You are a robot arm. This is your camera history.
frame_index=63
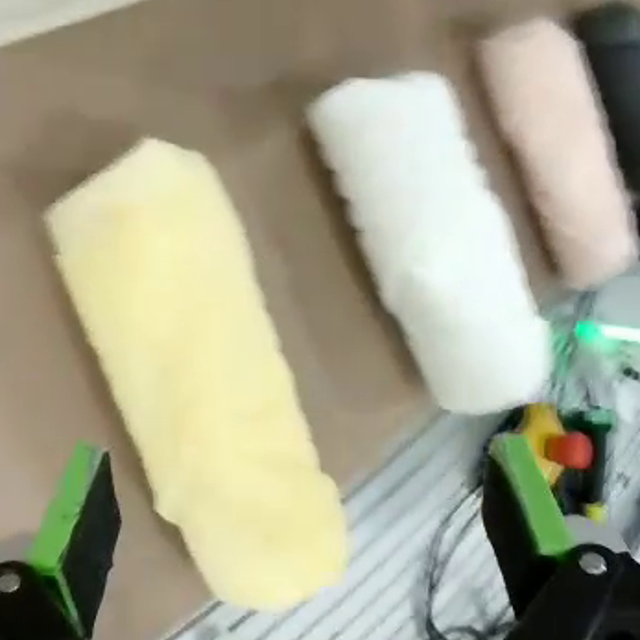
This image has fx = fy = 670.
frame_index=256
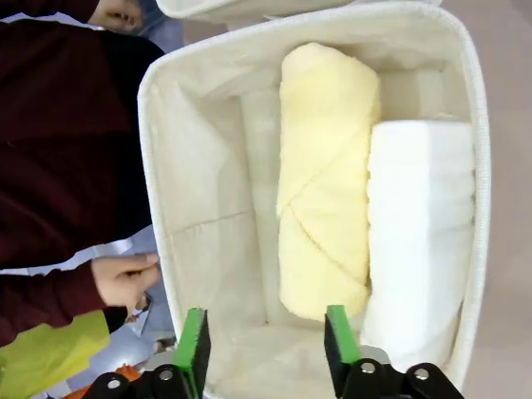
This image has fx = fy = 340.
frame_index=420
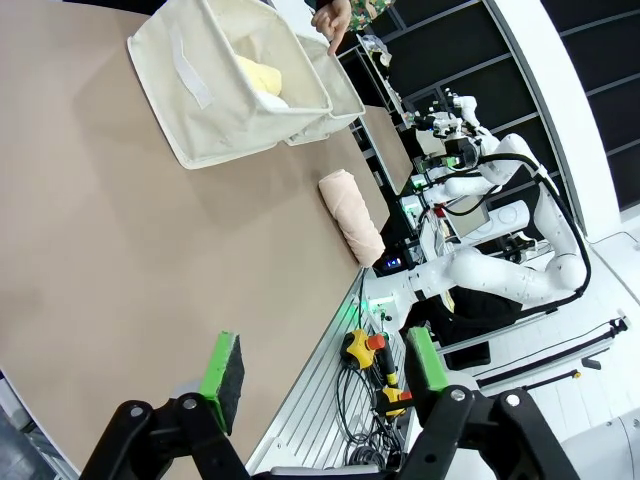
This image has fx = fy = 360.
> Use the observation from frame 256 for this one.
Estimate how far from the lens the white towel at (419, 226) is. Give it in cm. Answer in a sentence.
It's about 21cm away.
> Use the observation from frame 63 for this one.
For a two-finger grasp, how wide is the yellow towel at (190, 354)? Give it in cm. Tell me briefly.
roughly 8cm
